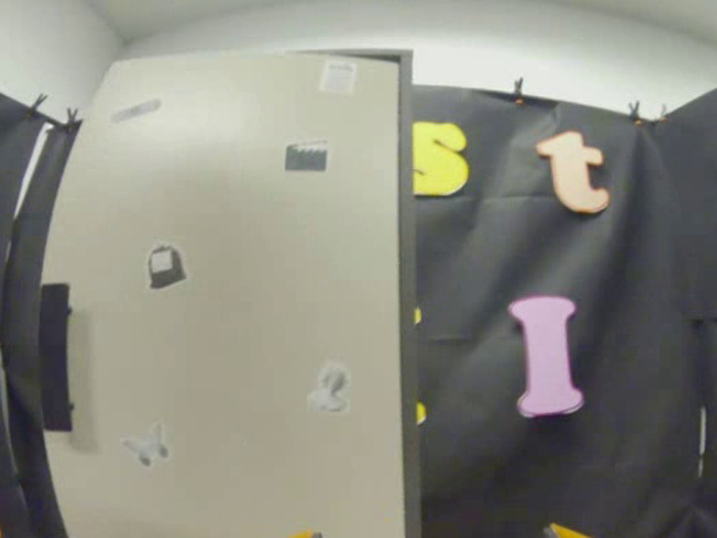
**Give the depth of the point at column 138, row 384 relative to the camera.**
Maybe 29.8 centimetres.

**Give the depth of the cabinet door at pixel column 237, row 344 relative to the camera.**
Maybe 32.2 centimetres.

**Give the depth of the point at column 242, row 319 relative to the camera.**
Maybe 32.8 centimetres.

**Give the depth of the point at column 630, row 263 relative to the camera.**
Maybe 86.7 centimetres.

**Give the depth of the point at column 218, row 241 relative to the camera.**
Maybe 34.1 centimetres.

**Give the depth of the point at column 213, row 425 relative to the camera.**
Maybe 30.1 centimetres.

